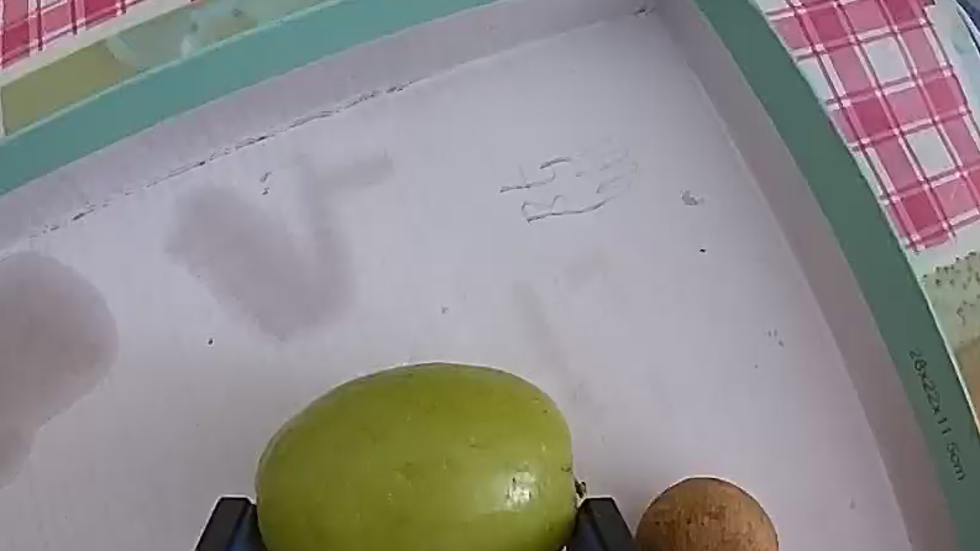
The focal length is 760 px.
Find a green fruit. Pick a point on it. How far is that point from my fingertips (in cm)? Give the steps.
Where the fingertips would meet: pixel (415, 531), depth: about 12.9 cm
Green fruit: pixel (415, 486), depth: about 10.3 cm
Ahead = object depth - fingertip depth = 10.3 - 12.9 = -2.6 cm
Right of the fingertips: about 0.0 cm
Down from the fingertips: about -1.4 cm
Distance = sqrt(ahead^2 + right^2 + down^2) = sqrt((-2.6)^2 + 0.0^2 + (-1.4)^2) = 3.0 cm
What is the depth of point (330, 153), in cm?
16.3
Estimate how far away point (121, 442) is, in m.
0.15
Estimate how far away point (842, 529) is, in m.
0.13
